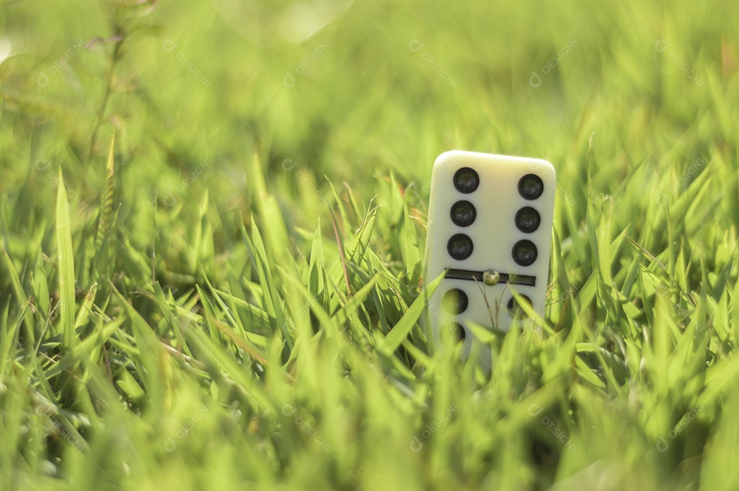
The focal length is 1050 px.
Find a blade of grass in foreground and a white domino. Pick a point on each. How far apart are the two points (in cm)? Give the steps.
Blade of grass in foreground: pixel (65, 267), depth ≈ 22.2 cm
White domino: pixel (488, 240), depth ≈ 21.5 cm
Offset across the image ≈ 8.9 cm
Depth offset = 22.2 − 21.5 = 0.7 cm
Total distance = √(offset across the image² + depth offset²) = √(8.9² + 0.7²) = 8.9 cm
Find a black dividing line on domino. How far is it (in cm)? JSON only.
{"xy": [482, 274], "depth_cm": 21.6}
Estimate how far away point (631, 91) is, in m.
0.331
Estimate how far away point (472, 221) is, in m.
0.214
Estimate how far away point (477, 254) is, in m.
0.216
